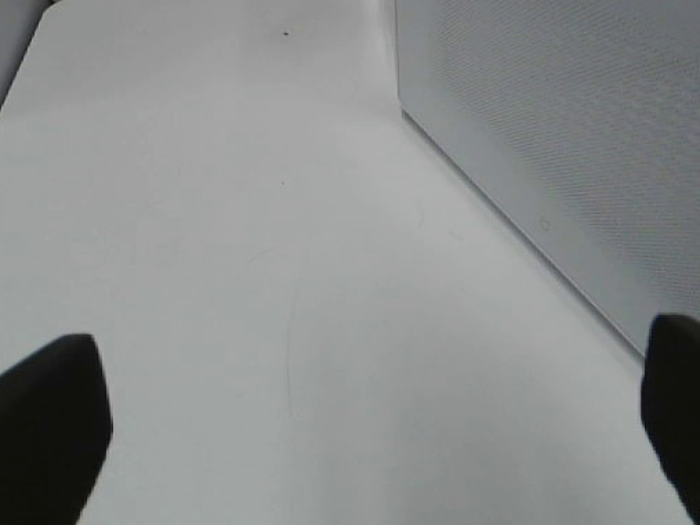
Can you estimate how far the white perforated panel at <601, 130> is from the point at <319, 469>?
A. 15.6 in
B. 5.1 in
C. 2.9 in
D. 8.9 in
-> D
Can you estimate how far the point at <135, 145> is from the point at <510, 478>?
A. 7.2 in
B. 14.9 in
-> B
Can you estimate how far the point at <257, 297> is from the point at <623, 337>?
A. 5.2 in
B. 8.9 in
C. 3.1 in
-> B
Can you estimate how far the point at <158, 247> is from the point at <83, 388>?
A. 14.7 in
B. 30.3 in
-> A
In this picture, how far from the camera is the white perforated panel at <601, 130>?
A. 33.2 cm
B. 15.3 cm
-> A
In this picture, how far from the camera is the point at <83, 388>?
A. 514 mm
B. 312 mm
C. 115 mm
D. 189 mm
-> C
